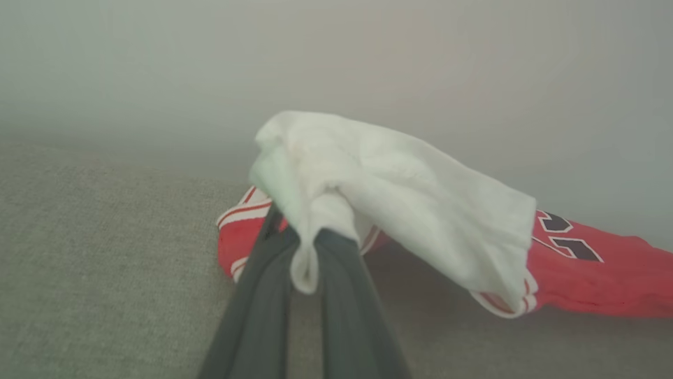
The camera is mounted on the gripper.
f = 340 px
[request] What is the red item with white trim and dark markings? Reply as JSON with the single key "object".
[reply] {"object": "sports jersey"}
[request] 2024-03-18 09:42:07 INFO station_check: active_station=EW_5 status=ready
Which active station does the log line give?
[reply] EW_5
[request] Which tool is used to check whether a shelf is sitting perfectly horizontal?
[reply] A spirit level
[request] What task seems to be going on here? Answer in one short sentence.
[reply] A gripper is picking up or moving a piece of cloth.
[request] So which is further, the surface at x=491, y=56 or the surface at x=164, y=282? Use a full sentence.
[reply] Ranking the surface at x=491, y=56 and the surface at x=164, y=282 by depth, the farther comes out as the surface at x=491, y=56.
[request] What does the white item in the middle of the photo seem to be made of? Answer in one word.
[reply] Fabric
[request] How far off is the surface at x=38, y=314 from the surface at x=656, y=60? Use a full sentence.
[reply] Measured in 3D, the distance from the surface at x=656, y=60 to the surface at x=38, y=314 is 58.7cm.
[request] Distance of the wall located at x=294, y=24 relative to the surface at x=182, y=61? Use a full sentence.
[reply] The distance separating the surface at x=182, y=61 and the wall located at x=294, y=24 is roughly 12.8cm.
